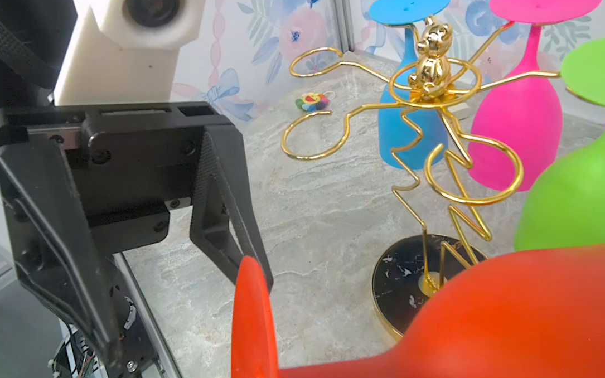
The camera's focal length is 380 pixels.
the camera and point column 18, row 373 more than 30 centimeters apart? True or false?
true

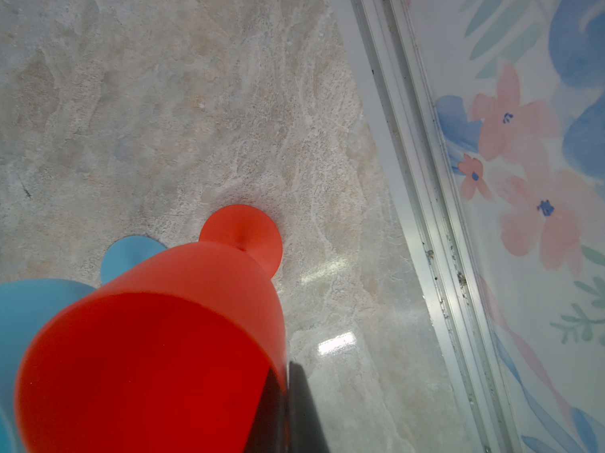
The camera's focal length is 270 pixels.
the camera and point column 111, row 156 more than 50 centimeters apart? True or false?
false

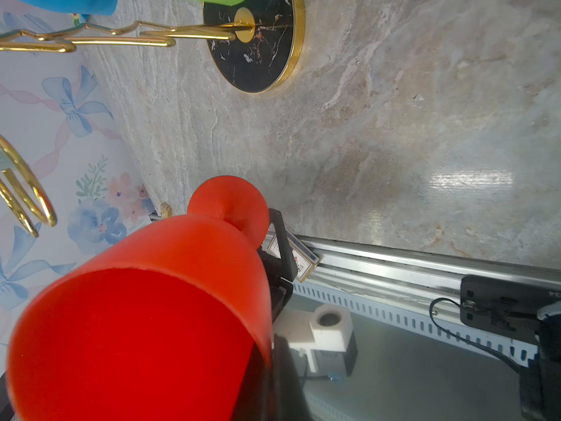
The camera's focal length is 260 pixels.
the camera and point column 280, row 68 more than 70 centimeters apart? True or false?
false

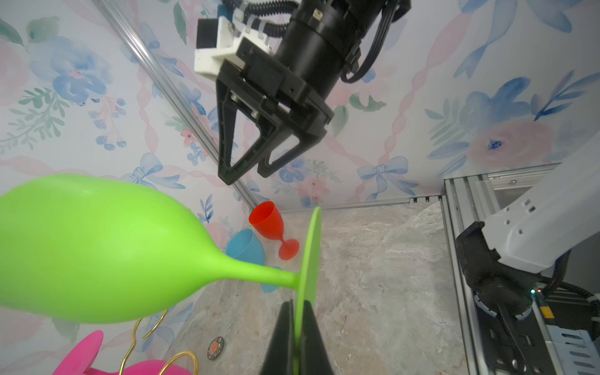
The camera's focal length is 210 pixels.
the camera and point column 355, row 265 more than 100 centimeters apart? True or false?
false

